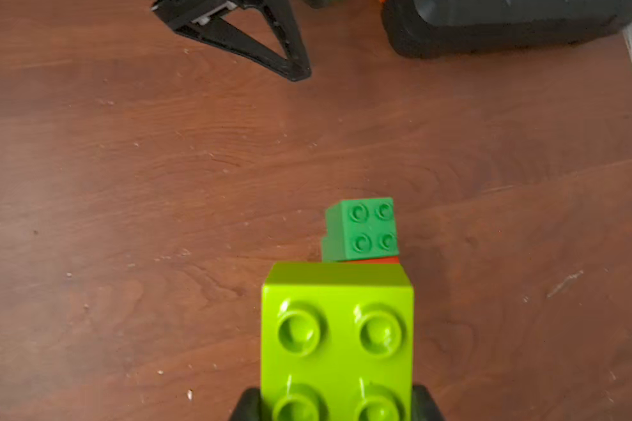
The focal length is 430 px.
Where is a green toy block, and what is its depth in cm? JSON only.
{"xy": [335, 310], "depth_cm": 8.8}
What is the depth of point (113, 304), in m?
0.32
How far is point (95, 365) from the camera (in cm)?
30.9
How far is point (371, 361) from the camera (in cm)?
8.8
